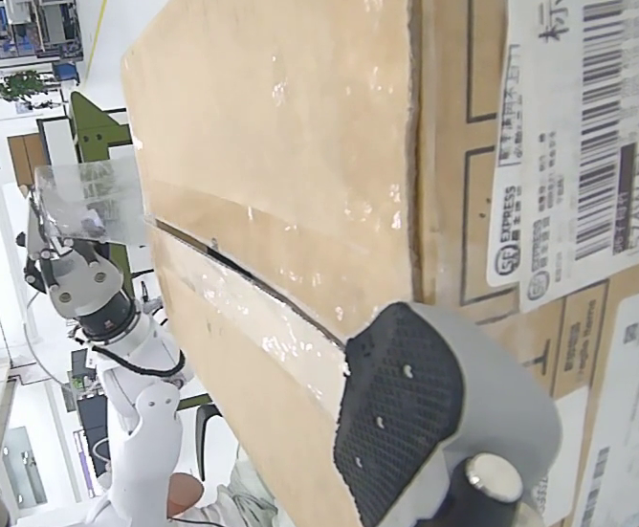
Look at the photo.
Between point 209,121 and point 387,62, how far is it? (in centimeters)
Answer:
~10.4 cm
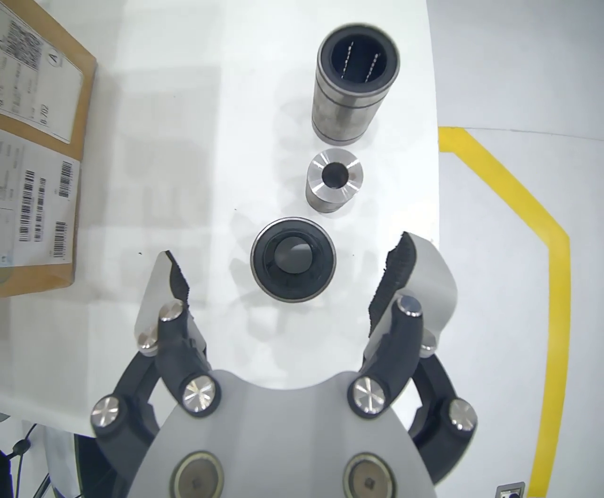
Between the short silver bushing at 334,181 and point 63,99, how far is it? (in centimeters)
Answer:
~24.7 cm
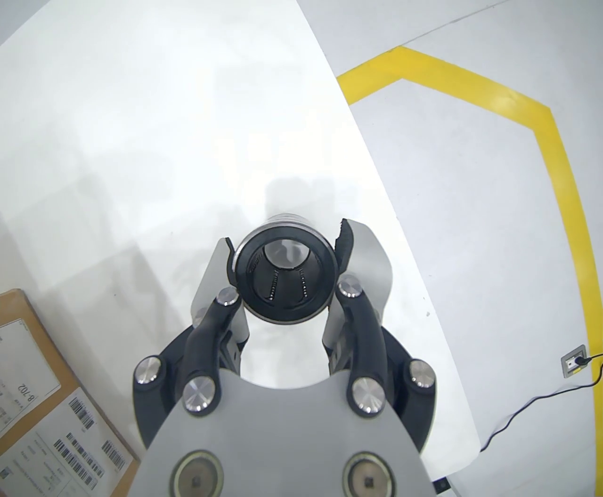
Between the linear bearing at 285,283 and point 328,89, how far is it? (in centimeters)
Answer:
~14.0 cm
